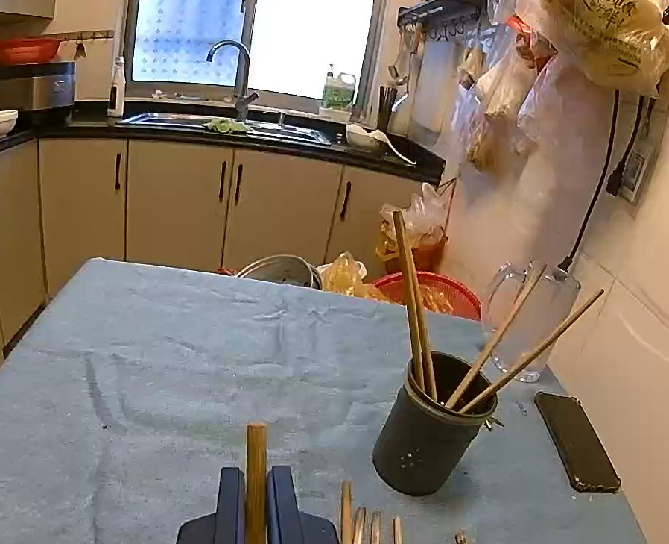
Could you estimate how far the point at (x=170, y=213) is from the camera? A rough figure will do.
Maybe 1.54m.
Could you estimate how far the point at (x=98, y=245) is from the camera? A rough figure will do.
Maybe 1.56m.
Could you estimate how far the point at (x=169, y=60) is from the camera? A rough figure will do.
Maybe 1.93m.
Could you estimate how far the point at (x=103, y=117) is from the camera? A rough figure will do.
Maybe 1.60m.
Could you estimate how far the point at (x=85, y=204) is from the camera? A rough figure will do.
Maybe 1.49m.
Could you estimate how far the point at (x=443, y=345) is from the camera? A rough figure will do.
Maybe 0.62m.
